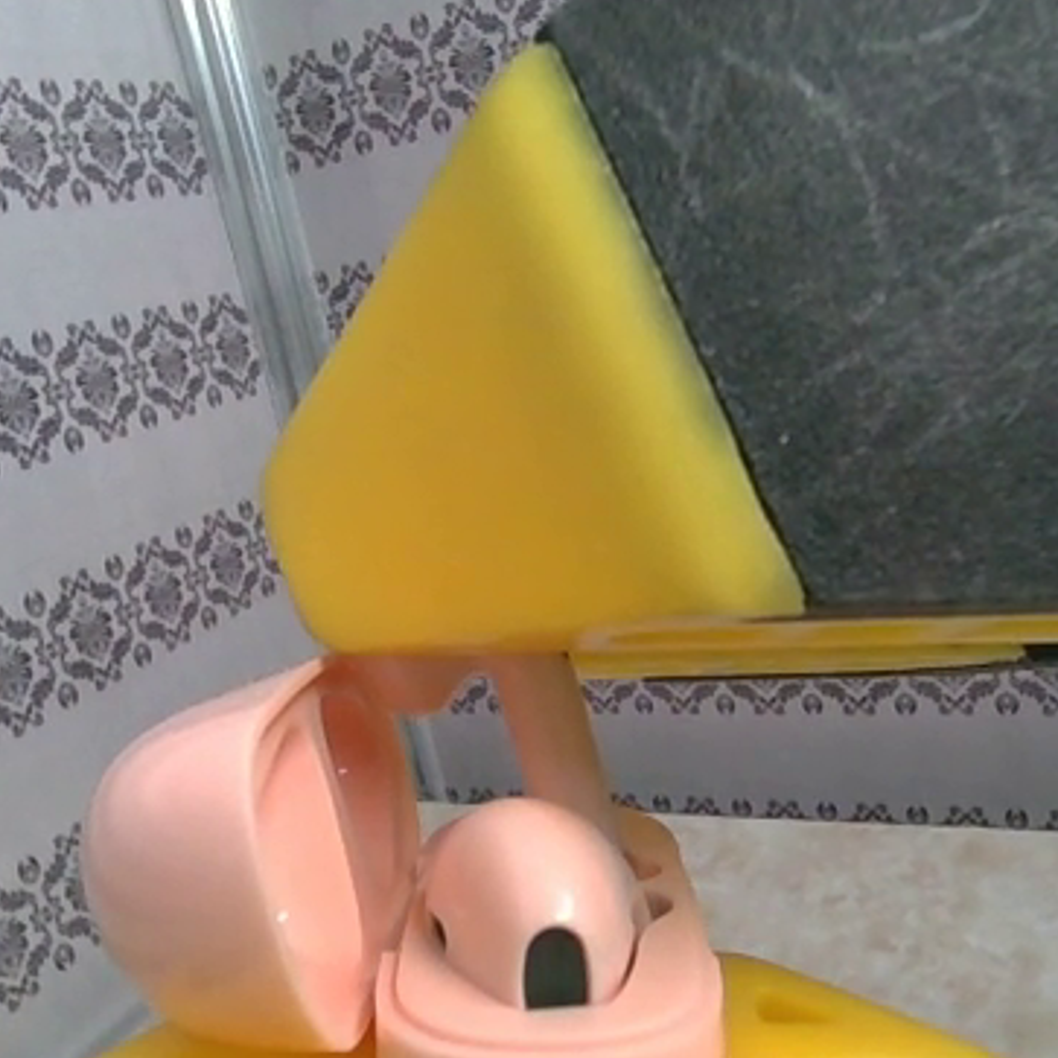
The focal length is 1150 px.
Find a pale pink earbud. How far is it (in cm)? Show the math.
Position in the image: (531, 907)
Endpoints: (425, 873), (638, 936)
Apparent span = √((638 - 425)² + (936 - 873)²) = 222 px
Physical span ≈ 1.3 cm
Distance from the camera = focal length × physical span / apparent span = 1150 × 1.3 / 222 = 6.7 cm
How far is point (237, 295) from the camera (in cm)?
78.3
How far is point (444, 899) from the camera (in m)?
0.07
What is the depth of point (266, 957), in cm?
6.4
